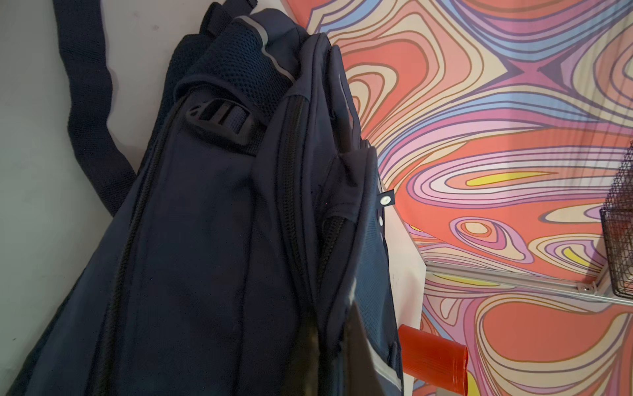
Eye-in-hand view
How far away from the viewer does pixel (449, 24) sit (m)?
Roughly 0.312 m from the viewpoint.

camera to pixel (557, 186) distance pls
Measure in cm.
I'd estimate 44.9 cm.

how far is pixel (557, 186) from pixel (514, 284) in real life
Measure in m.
roughly 0.448 m

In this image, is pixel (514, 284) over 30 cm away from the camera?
yes

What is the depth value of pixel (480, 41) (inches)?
It's 12.4 in away.

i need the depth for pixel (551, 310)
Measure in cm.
Somewhere near 65.9 cm.

